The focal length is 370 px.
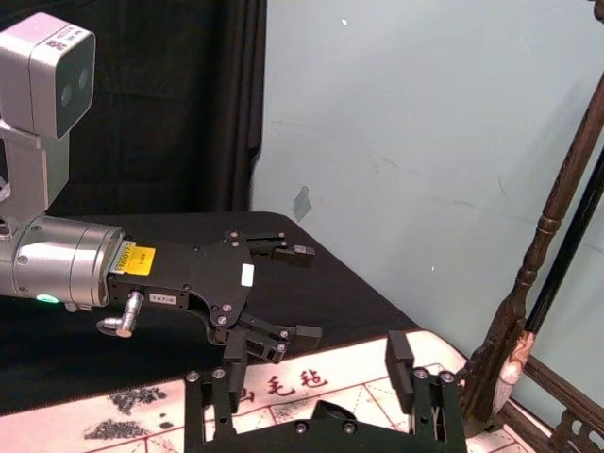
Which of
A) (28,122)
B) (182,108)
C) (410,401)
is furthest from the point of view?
(182,108)

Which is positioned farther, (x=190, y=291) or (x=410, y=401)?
(x=190, y=291)

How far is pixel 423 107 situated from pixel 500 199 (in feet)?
0.519

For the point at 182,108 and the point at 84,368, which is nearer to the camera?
the point at 84,368

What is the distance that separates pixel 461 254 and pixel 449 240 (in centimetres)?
2.2

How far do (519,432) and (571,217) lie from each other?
0.625 ft

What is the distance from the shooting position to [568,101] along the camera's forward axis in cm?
33.2

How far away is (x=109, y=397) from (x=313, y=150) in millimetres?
518

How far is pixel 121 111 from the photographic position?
0.758 meters

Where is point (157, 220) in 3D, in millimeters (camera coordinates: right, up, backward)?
(-260, 12, -676)

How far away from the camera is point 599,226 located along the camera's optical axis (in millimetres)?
315

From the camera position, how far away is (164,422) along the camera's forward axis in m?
0.298

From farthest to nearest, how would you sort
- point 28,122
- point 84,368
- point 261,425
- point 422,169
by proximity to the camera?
point 422,169 > point 84,368 > point 261,425 > point 28,122

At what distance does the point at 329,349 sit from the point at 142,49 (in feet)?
2.248

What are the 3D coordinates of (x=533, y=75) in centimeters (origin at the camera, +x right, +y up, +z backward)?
(22.7, 14.6, -35.7)

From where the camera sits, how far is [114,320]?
0.239 metres

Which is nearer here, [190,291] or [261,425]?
[190,291]

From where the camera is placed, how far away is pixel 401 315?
1.621ft

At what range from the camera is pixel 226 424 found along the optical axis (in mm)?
121

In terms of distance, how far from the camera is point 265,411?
0.324 metres

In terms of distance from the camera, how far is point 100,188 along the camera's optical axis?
790 millimetres

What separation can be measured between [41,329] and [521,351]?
1.420ft

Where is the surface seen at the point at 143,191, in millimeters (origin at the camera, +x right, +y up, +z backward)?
(-356, 81, -847)
